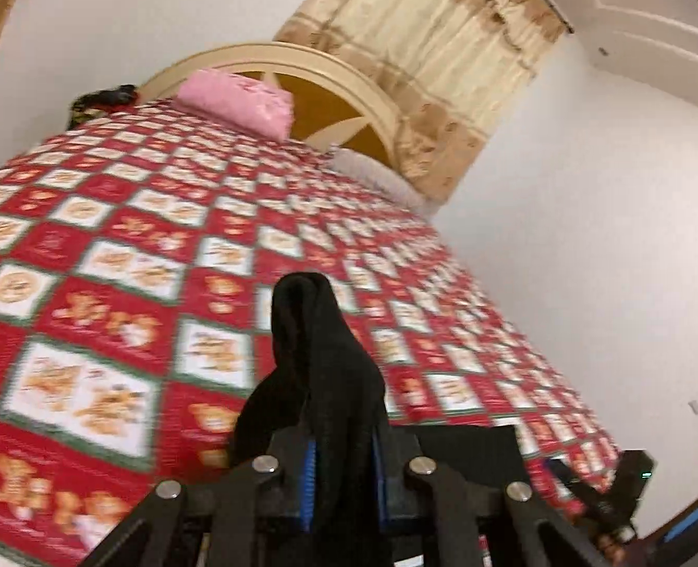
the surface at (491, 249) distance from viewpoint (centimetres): 211
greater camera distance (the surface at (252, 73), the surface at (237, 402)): surface at (252, 73)
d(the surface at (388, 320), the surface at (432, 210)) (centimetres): 184
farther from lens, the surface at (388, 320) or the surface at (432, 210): surface at (432, 210)
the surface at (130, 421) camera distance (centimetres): 19
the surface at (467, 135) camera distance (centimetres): 187
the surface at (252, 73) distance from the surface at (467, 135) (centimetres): 138
